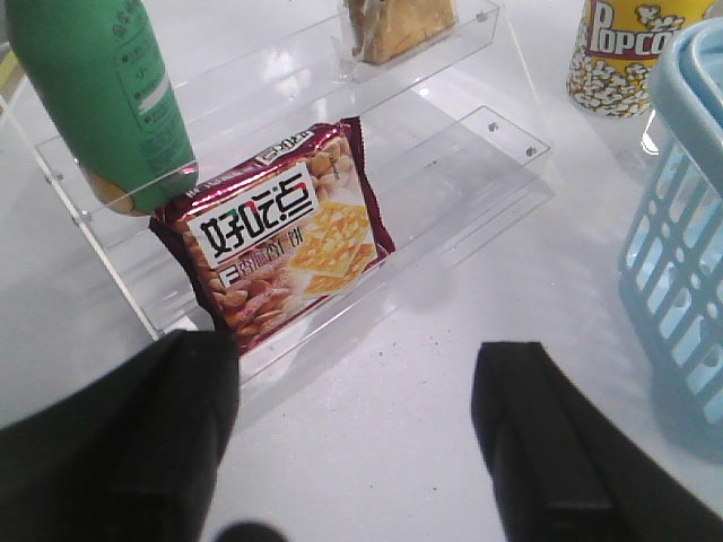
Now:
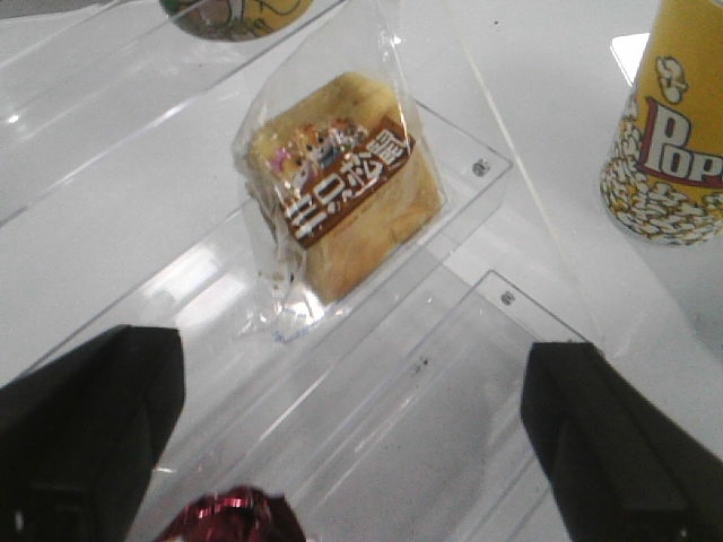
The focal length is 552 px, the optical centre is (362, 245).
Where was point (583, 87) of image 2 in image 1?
[564, 29]
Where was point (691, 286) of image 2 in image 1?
[619, 139]
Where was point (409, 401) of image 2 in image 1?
[422, 181]
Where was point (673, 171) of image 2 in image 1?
[606, 48]
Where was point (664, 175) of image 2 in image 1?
[601, 53]
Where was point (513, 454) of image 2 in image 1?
[486, 211]
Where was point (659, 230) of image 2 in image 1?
[600, 103]
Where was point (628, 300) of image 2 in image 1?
[575, 143]
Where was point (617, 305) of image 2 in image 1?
[567, 145]
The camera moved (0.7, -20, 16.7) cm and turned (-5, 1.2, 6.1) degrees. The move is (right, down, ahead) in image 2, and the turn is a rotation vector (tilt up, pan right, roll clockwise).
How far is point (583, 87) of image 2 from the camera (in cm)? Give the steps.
In image 1: (564, 29)
Lens distortion: small
Corrected for the turn = (564, 29) rotated by (5, -1.2, -6.1) degrees = (532, -47)
Shift in y = -47 - 87 = -134 px
Pixels from centre = -47 - 245 = -292 px
Depth = (focal length · move down - pixels from centre · move ahead) / shift = (552 · (-20) - (-292) · 16.7) / (-134) = (-11040 - (-4876.4)) / (-134) = -6163.6 / (-134) = 46.0 cm
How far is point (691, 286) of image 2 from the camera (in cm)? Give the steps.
In image 1: (619, 139)
Lens distortion: small
Corrected for the turn = (619, 139) rotated by (5, -1.2, -6.1) degrees = (595, 63)
Shift in y = 63 - 286 = -223 px
Pixels from centre = 63 - 245 = -182 px
Depth = (focal length · move down - pixels from centre · move ahead) / shift = (552 · (-20) - (-182) · 16.7) / (-223) = (-11040 - (-3039.4)) / (-223) = -8000.6 / (-223) = 35.9 cm
